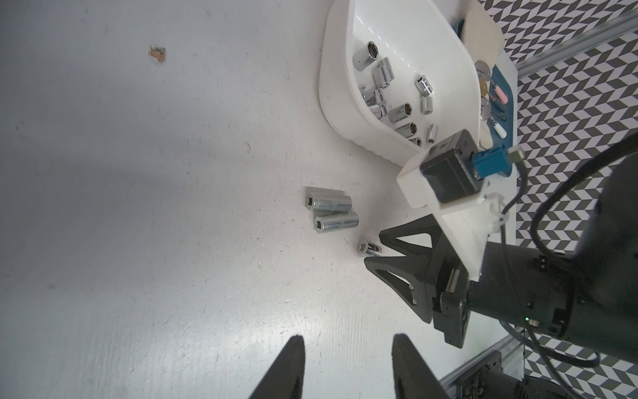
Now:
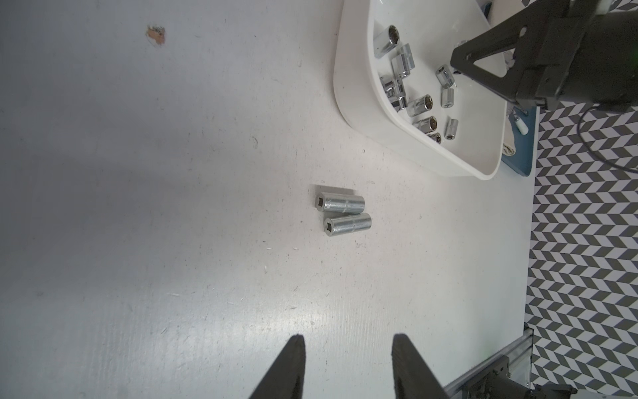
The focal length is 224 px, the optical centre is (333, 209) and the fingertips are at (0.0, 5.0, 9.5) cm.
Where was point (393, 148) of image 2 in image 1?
[376, 152]
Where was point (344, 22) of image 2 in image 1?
[327, 40]
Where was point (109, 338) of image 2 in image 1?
[114, 328]
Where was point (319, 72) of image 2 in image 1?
[306, 84]
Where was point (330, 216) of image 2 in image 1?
[320, 214]
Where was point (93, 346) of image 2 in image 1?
[100, 336]
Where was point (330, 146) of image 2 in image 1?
[317, 150]
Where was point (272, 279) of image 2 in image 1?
[266, 274]
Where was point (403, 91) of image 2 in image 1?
[384, 100]
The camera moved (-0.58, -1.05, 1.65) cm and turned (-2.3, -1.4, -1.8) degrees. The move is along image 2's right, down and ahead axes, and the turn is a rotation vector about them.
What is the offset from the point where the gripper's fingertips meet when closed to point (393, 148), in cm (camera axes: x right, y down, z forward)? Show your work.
Match in image 1: (376, 152)
Lens distortion: small
With the camera's turn undone = (376, 152) rotated by (2.3, 1.4, 1.8) degrees = (384, 143)
Shift in x = 384 - 393 = -9 px, too small to triangulate
Depth by eye: about 25.1 cm
Right of the camera: about 6.8 cm
Down from the camera: about -6.5 cm
From the fingertips = (right, down, depth) - fingertips = (6.8, -6.5, 25.1) - (0.0, 5.0, 9.5) = (6.8, -11.5, 15.6) cm
Would closing now pinch that exact spot? no
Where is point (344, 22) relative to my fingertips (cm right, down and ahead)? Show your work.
Match in image 1: (327, 40)
Lens distortion: small
With the camera's turn undone = (327, 40) rotated by (2.3, 1.4, 1.8) degrees = (338, 25)
Shift in x = 338 - 344 = -6 px, too small to triangulate
Depth by eye: about 19.8 cm
Right of the camera: about 1.0 cm
Down from the camera: about -15.6 cm
From the fingertips = (right, down, depth) - fingertips = (1.0, -15.6, 19.8) - (0.0, 5.0, 9.5) = (1.0, -20.6, 10.3) cm
Would closing now pinch that exact spot? no
